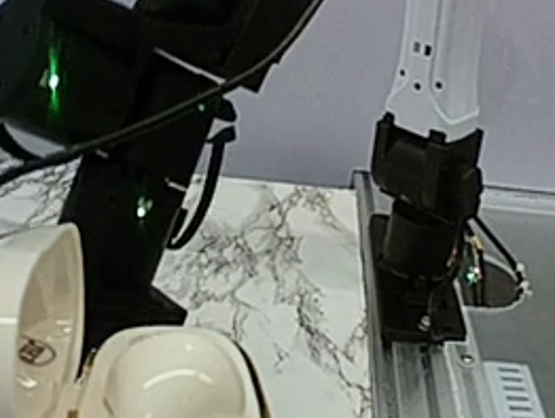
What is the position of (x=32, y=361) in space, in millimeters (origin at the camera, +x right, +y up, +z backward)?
(-33, -22, -94)

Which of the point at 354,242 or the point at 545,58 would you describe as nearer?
the point at 354,242

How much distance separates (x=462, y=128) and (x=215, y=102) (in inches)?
10.17

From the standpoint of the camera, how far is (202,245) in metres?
0.645

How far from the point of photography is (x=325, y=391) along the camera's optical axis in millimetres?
486

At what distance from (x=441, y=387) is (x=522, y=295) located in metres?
0.164

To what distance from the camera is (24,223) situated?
0.641m

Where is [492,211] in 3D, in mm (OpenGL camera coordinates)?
(239, -6, -775)

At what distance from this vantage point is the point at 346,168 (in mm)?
823

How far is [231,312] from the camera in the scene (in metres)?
0.559

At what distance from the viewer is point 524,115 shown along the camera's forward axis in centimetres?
78.5

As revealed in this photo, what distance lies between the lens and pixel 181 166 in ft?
1.127

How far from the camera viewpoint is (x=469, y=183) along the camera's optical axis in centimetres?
55.1

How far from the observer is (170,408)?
7.1 centimetres

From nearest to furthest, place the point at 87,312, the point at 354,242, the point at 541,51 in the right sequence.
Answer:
1. the point at 87,312
2. the point at 354,242
3. the point at 541,51

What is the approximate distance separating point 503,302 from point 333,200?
0.729ft

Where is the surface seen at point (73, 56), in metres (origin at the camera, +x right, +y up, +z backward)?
(-0.084, 0.063, -0.282)

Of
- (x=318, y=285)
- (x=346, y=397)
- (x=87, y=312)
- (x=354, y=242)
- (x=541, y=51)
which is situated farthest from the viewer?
(x=541, y=51)

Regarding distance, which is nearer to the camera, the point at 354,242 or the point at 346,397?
the point at 346,397

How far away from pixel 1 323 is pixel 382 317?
502mm

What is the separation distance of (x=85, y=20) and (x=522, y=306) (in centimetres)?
47.2

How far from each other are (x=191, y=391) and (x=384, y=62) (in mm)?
728
